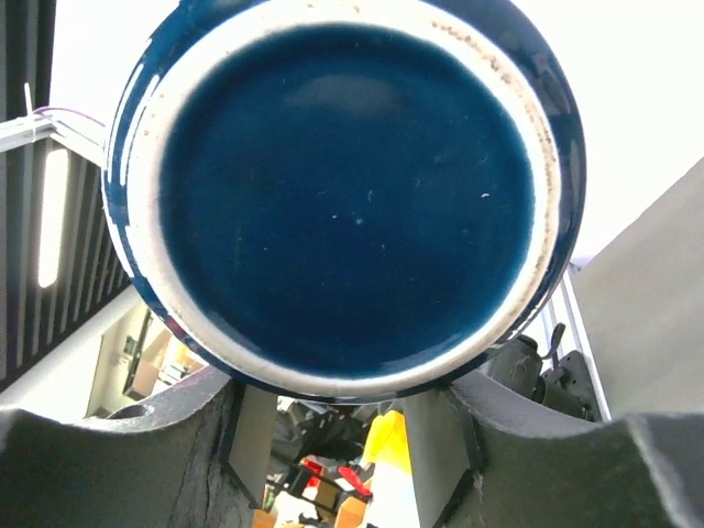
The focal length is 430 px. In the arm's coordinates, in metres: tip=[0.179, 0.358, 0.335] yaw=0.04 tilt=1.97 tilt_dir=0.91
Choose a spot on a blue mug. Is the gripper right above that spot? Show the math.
Blue mug: at (343, 182)
Where the gripper would land: right of the picture
Offset right in the picture ≈ 0.035 m (measured parallel to the ground, though from here the point appears left of the landing spot)
Offset up in the picture ≈ -0.063 m
Picture right, in the arm's axes = (cos(yaw), sin(yaw)) = (cos(0.04), sin(0.04)) = (0.999, 0.040)
Picture up, in the arm's axes = (-sin(yaw), cos(yaw)) = (-0.040, 0.999)
Move = offset right × picture right + offset up × picture up = 0.035 × (0.999, 0.040) + (-0.063) × (-0.040, 0.999) = (0.037, -0.062) m
New position = tip + move = (0.179, 0.358) + (0.037, -0.062) = (0.216, 0.296) m
Length of the move = √(0.037² + (-0.062)²) = 0.072 m
Lined up (within 0.02 m)? 0.072 ≥ 0.02, so no
